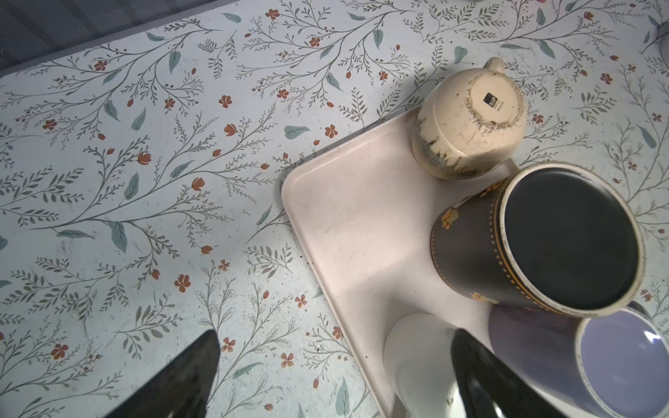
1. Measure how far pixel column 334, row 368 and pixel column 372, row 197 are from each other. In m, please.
0.177 m
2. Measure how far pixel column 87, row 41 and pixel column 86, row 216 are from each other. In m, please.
0.233 m
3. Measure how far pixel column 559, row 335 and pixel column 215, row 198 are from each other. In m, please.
0.346 m
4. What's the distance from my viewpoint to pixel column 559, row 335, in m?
0.184 m
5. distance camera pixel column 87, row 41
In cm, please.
31.8 cm
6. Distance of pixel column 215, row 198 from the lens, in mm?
277 mm
